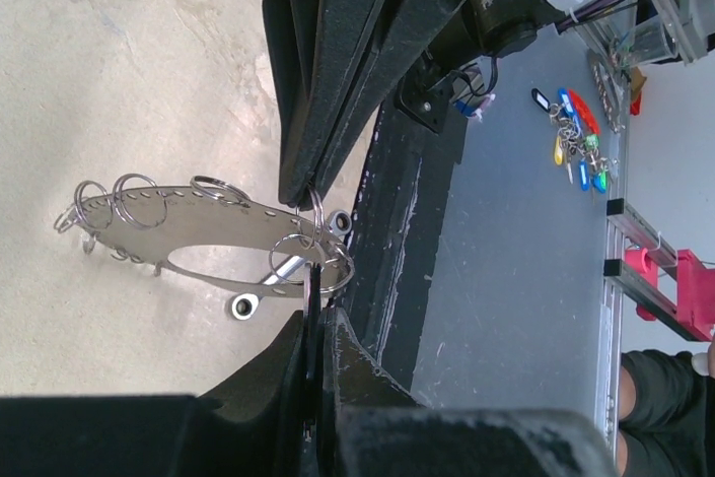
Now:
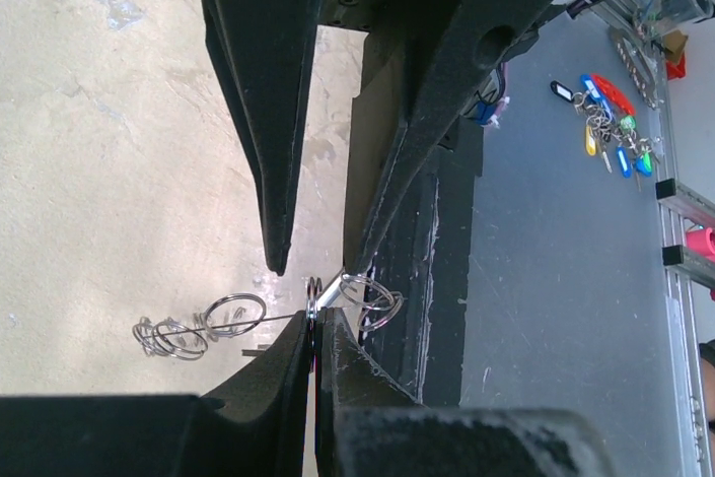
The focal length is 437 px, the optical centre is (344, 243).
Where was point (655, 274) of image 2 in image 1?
[595, 282]
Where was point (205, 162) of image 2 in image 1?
[204, 99]
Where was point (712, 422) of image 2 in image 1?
[621, 421]
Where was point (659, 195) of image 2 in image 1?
[609, 212]
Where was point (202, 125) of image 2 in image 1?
[205, 61]
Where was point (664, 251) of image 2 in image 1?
[606, 262]
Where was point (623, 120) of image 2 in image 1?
[589, 137]
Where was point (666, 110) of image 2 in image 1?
[625, 136]
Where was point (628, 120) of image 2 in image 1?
[593, 138]
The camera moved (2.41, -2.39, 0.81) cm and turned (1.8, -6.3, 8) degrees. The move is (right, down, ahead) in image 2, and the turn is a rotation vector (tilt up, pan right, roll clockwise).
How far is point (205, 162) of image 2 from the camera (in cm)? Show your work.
In image 1: (204, 99)
Lens distortion: small
Without the rotation = (204, 99) rotated by (-1.8, 6.3, -8) degrees = (239, 135)
Disparity in x = 239 - 205 = 34 px
Pixels from centre = 239 - 344 = -105 px
Depth = (focal length × move right - pixels from centre × move ahead) / disparity = (437 × 2.41 - (-105) × 0.81) / 34 = (1053.17 - (-85.05)) / 34 = 1138.22 / 34 = 33.5 cm
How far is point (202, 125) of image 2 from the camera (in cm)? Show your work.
In image 1: (205, 61)
Lens distortion: small
Without the rotation = (205, 61) rotated by (-1.8, 6.3, -8) degrees = (236, 99)
Disparity in x = 236 - 202 = 34 px
Pixels from centre = 236 - 344 = -108 px
Depth = (focal length × move right - pixels from centre × move ahead) / disparity = (437 × 2.41 - (-108) × 0.81) / 34 = (1053.17 - (-87.48)) / 34 = 1140.65 / 34 = 33.5 cm
